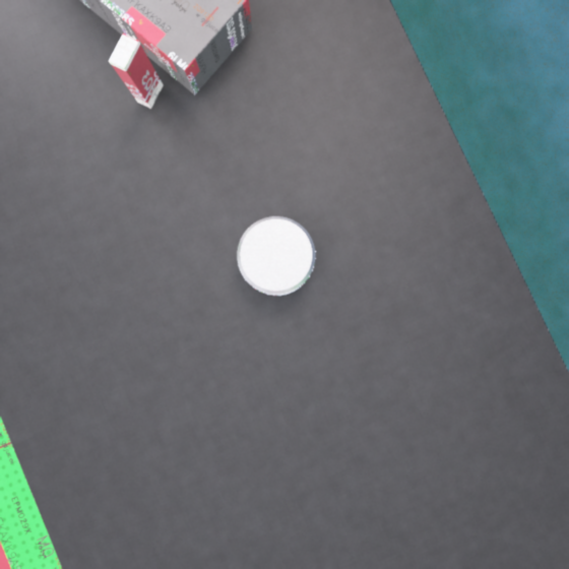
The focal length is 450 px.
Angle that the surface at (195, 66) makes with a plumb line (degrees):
1 degree
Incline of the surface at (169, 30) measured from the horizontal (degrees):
0 degrees
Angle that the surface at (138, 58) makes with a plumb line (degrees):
0 degrees
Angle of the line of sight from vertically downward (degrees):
3 degrees
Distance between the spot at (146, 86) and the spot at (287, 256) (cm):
24.4 cm
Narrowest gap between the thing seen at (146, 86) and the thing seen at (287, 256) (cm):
18.8 cm
